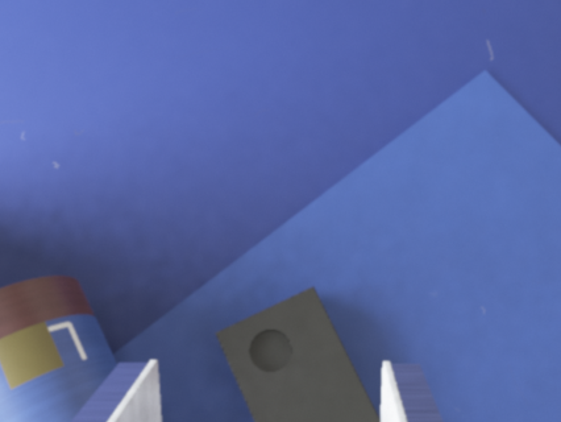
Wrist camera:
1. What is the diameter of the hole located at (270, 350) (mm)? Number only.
15
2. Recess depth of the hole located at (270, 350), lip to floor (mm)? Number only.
4
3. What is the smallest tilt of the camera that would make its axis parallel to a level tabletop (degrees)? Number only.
70
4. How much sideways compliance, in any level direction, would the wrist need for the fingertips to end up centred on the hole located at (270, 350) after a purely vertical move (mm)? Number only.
20
